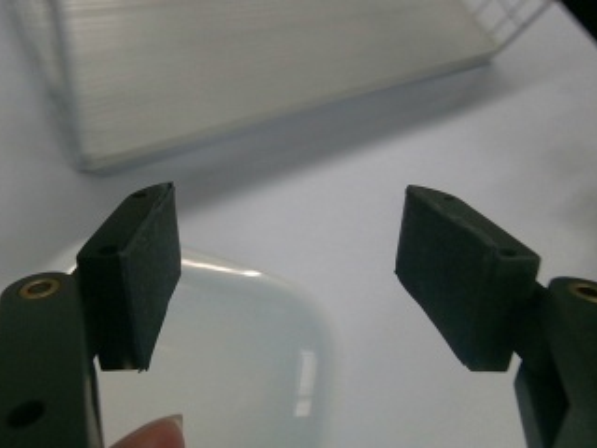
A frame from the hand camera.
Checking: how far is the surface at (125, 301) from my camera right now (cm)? 7.4 cm
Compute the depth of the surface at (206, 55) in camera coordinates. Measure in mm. 259 mm
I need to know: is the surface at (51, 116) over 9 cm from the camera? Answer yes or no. yes
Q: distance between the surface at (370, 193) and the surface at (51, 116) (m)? 0.203 m
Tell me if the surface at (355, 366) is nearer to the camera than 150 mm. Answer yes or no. no
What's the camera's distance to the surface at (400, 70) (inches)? 13.1 in
